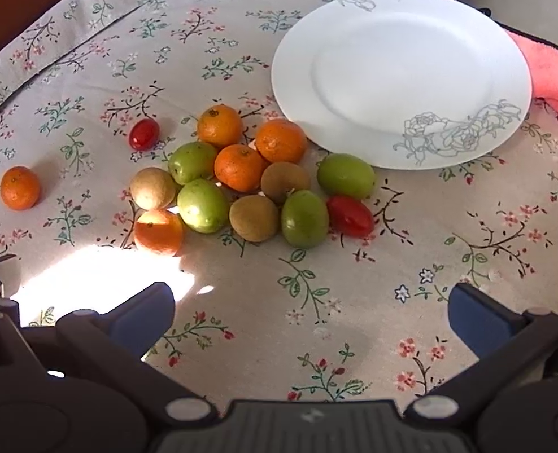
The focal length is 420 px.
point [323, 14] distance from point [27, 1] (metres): 0.309
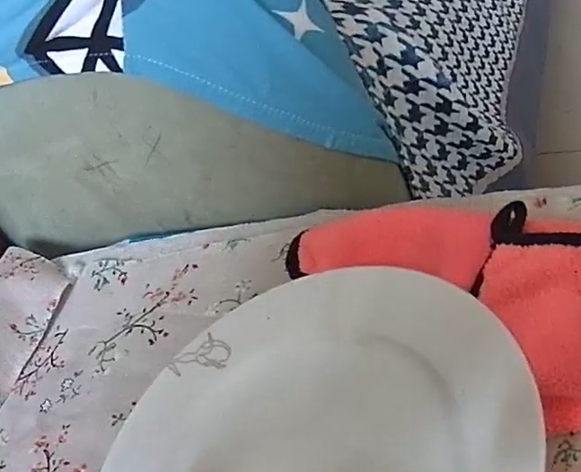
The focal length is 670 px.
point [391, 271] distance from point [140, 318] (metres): 0.177
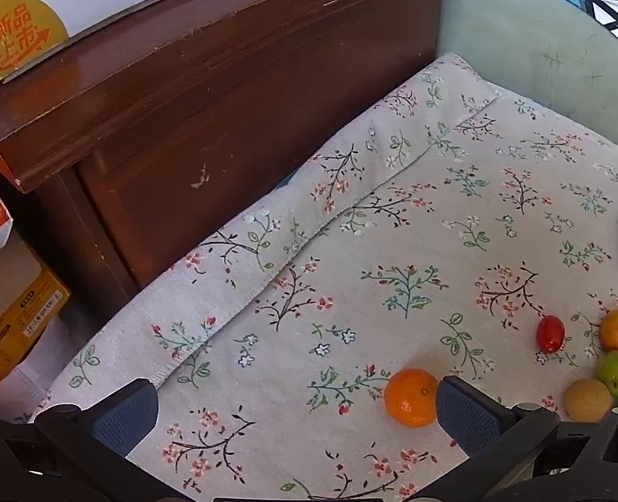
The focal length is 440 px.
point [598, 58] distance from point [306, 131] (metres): 0.351
